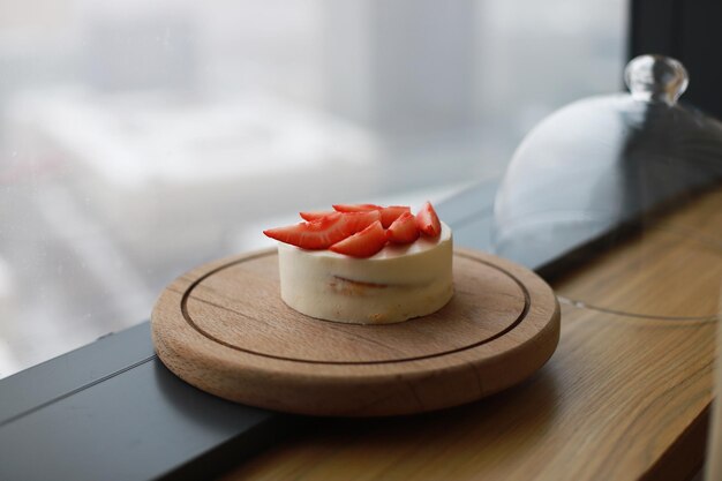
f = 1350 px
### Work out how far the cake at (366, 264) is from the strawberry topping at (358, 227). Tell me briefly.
Roughly 3.6 cm in a straight line.

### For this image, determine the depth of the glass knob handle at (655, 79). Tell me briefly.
94.3 cm or so.

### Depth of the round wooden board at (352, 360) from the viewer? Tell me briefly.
73.2 cm, roughly.

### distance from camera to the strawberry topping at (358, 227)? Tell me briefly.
78.8 cm or so.

